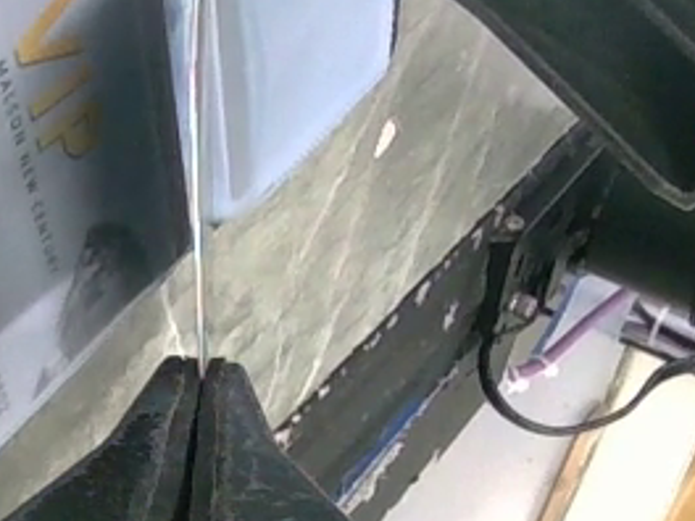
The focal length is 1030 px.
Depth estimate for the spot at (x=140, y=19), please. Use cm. I'd estimate 15.2 cm.
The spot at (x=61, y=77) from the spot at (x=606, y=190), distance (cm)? They're about 34.2 cm apart.
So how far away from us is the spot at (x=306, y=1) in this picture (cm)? Its depth is about 18.8 cm.
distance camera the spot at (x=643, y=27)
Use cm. 18.8 cm from the camera.
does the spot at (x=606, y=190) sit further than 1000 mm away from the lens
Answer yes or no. no
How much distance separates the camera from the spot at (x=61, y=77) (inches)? About 5.5 in.
